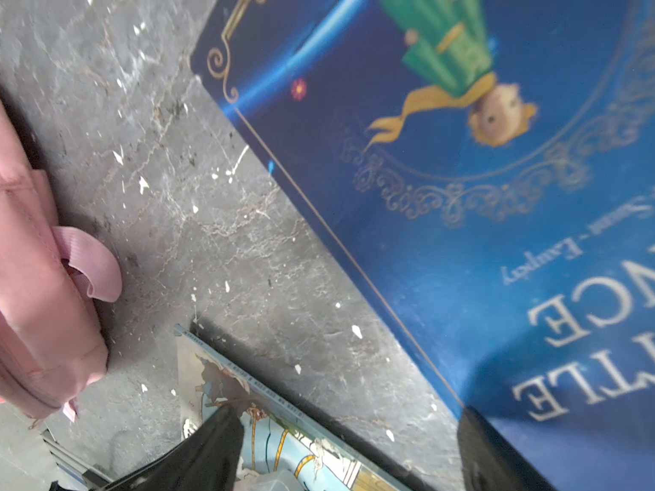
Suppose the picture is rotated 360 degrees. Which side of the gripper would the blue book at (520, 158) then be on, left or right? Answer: right
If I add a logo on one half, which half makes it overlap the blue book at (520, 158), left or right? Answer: right
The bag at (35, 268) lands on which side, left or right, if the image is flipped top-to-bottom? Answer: left
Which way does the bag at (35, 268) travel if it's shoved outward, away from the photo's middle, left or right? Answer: left
